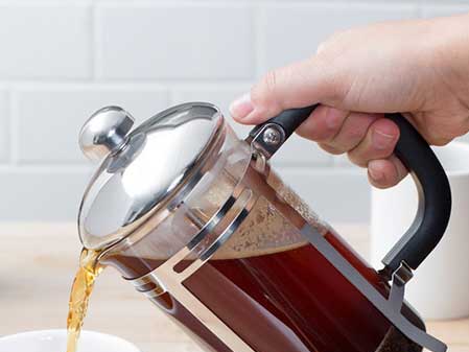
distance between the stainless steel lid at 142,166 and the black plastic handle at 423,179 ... 199 millimeters
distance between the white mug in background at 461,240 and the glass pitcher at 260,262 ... 333 millimeters
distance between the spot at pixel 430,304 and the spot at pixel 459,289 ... 21 millimeters
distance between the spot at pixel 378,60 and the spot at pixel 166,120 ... 196 millimeters
